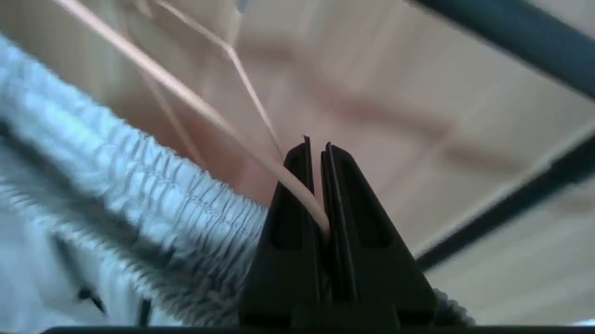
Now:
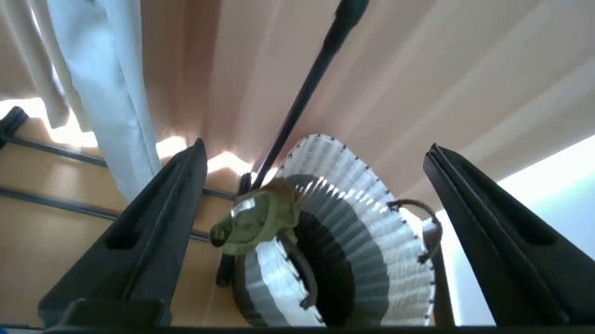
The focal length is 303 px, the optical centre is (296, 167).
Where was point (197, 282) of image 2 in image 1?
out of view
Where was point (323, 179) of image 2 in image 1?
out of view
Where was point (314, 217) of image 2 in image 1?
out of view
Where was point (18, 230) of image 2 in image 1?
out of view
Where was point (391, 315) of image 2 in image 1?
out of view
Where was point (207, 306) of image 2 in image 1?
out of view
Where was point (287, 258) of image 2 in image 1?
out of view
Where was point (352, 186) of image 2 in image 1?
out of view
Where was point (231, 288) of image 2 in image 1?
out of view
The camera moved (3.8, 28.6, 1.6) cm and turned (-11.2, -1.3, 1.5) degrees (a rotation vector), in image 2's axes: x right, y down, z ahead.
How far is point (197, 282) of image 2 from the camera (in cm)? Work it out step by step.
Same point in image 1: out of view, so can't triangulate
Estimated depth ≈ 83.8 cm
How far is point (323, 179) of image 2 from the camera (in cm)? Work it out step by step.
Same point in image 1: out of view, so can't triangulate
Estimated depth ≈ 82.7 cm
